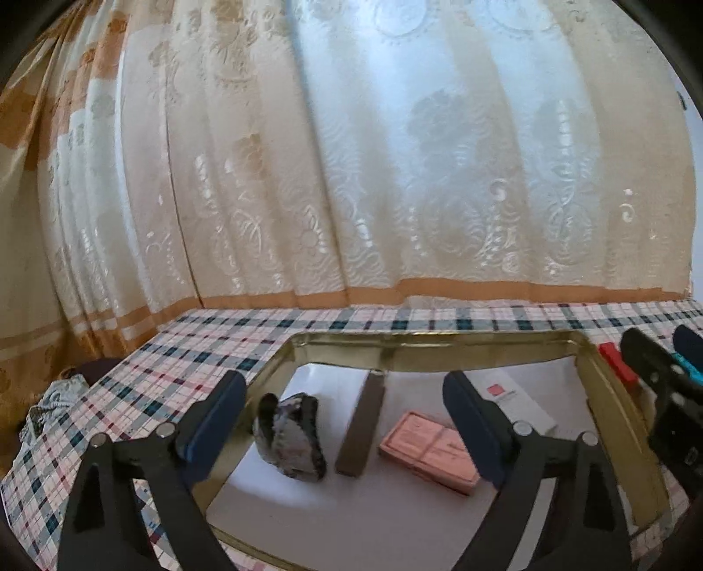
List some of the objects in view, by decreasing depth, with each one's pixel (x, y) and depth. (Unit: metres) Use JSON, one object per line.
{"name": "crumpled black gray object", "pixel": [285, 432], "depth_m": 0.160}
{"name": "dark brown bar", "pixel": [352, 459], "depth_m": 0.148}
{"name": "pink rectangular box", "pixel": [436, 452], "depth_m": 0.146}

